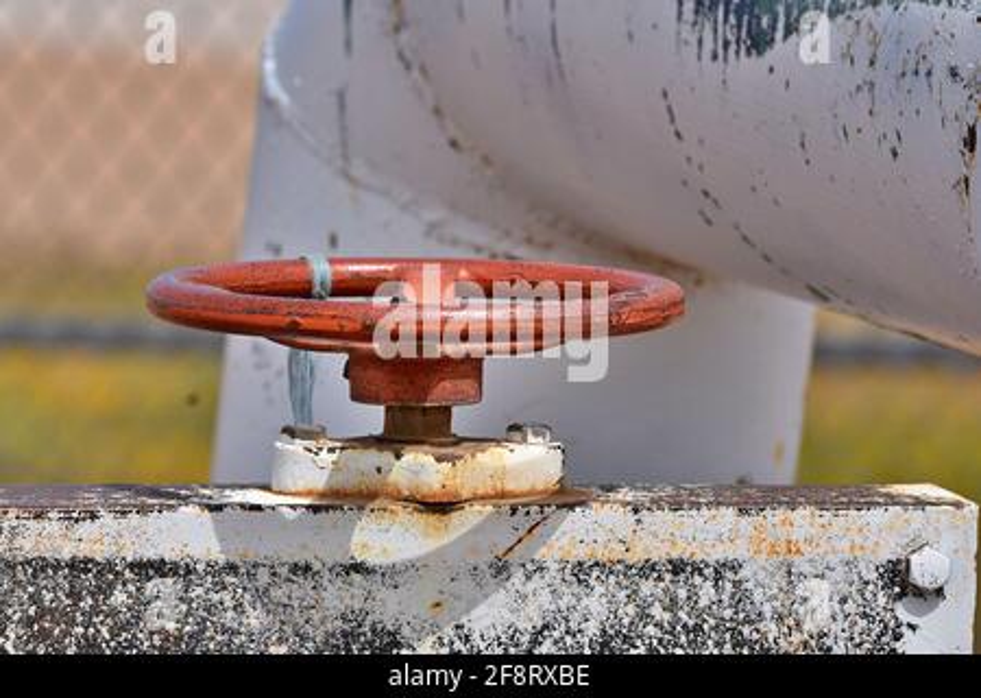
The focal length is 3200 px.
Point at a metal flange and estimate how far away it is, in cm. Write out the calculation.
Position in the image: (417, 470)
Endpoints: (273, 467), (561, 470)
Apparent size = √((561 - 273)² + (470 - 467)²) = 288 px
True size ≈ 13.7 cm
Depth = focal length · true size / apparent size = 3200 · 13.7 / 288 = 152.2 cm
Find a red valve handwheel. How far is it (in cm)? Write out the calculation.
Position in the image: (360, 315)
Endpoints: (151, 310), (679, 315)
Apparent size = √((679 - 151)² + (315 - 310)²) = 528 px
True size ≈ 24.6 cm
Depth = focal length · true size / apparent size = 3200 · 24.6 / 528 = 149.1 cm
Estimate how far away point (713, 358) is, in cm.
199.2
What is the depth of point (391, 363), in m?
1.51
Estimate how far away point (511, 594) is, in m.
1.54
